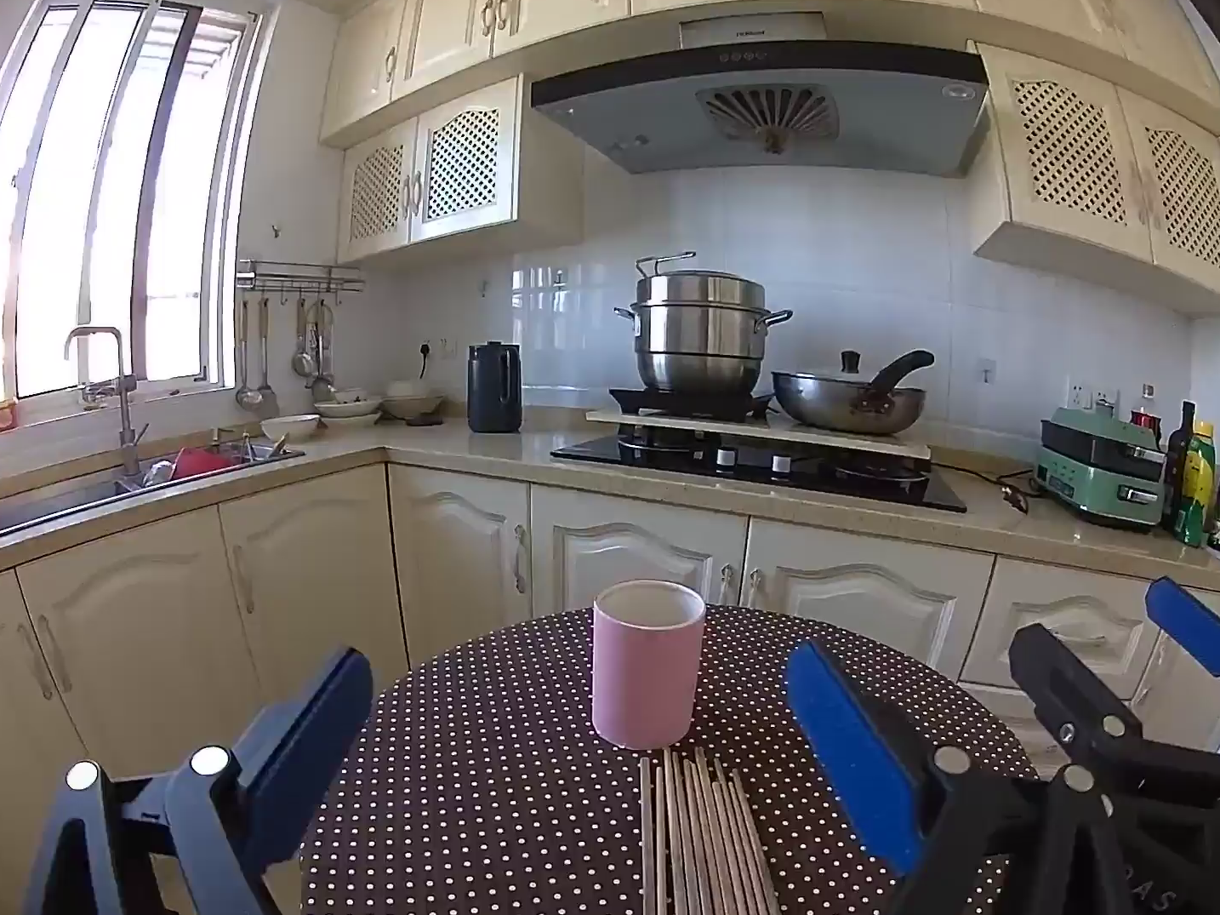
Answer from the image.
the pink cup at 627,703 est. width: 7.7 cm.
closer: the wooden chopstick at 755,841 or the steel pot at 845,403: The wooden chopstick.
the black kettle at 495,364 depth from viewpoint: 127.1 cm.
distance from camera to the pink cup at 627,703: 35.9 cm.
